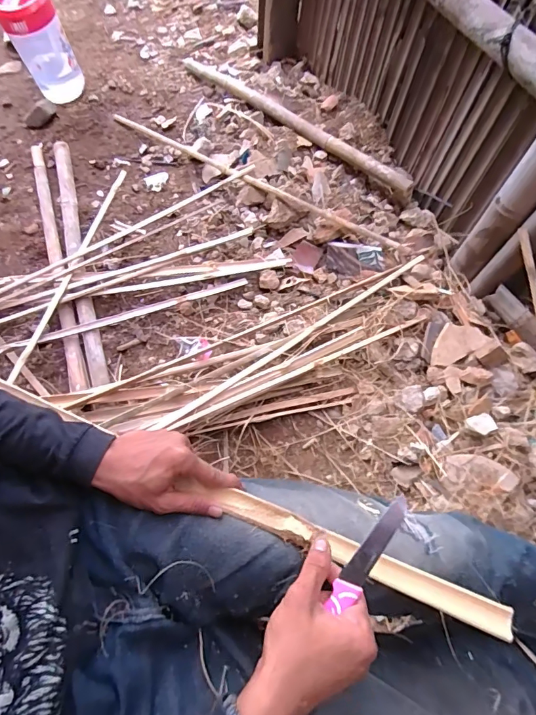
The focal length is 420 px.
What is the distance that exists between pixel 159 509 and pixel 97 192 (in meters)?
0.978

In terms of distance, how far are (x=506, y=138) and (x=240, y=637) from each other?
3.124 feet

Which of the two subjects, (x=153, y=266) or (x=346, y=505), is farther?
(x=153, y=266)

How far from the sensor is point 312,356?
2.796 ft

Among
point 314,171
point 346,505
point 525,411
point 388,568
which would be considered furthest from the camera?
point 314,171

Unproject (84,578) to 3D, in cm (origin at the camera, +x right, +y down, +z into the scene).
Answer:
(-18.0, 21.5, 40.2)

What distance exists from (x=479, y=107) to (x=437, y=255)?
30.2 cm

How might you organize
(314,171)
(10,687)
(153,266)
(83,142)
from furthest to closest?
(83,142) → (314,171) → (153,266) → (10,687)

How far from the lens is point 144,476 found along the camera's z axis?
418 millimetres

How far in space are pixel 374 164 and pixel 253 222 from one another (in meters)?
0.324

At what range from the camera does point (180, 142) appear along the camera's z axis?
46.95 inches

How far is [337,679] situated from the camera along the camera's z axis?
0.348 m

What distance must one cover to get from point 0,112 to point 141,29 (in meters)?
0.635

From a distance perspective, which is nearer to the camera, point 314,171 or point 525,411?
point 525,411

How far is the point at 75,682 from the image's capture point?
1.215 ft

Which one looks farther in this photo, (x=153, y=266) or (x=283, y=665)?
(x=153, y=266)

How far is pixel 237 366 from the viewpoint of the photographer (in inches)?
33.55

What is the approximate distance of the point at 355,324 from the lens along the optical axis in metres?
0.928

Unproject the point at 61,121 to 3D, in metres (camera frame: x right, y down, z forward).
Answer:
(-0.646, -0.738, 1.222)

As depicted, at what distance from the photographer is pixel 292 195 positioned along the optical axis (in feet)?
3.381

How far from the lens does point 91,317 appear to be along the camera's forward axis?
0.921 meters

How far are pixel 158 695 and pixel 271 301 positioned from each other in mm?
734

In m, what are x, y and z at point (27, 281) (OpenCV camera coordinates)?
(-0.547, -0.173, 0.895)
